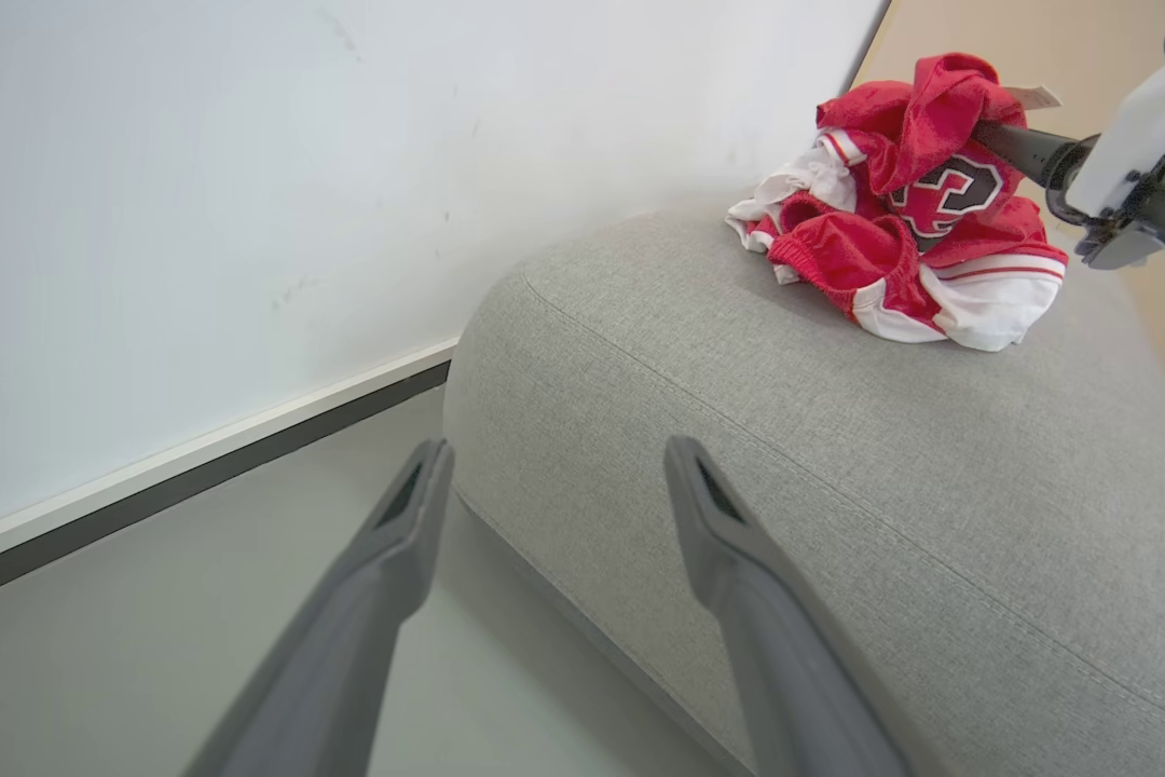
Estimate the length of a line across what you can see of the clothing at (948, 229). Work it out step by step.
Real size: about 21.4 cm
Edges: (817, 114), (1043, 312)
Size in pixels = sqrt((1043 - 817)^2 + (312 - 114)^2) = 300 px
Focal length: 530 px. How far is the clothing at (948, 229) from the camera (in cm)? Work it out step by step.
Distance from the camera = focal length * real size / size in pixels = 530 * 21.4 / 300 = 37.8 cm
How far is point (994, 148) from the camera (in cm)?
31.4
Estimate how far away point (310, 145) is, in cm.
45.7
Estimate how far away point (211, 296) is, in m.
0.47
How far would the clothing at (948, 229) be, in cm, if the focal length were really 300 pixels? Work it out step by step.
Distance from the camera = focal length * real size / size in pixels = 300 * 21.4 / 300 = 21.4 cm
